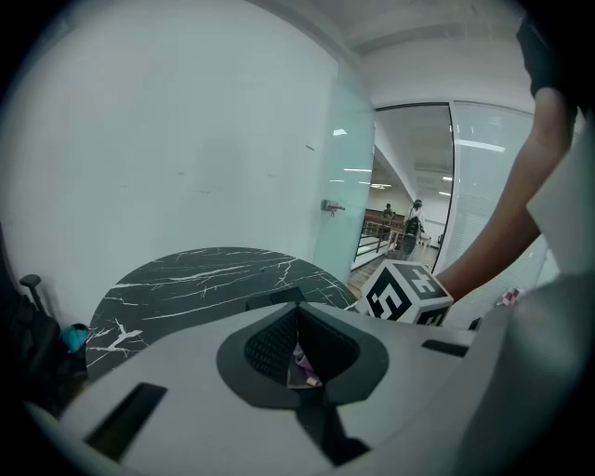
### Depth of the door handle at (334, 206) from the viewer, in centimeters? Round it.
Close to 94 centimeters.

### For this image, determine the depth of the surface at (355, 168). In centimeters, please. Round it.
About 128 centimeters.

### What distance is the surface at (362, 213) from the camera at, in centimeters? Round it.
That's 157 centimeters.

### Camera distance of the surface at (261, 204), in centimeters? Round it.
81 centimeters.

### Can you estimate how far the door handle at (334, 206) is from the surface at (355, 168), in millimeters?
I get 670 millimeters.

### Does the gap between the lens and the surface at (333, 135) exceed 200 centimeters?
No

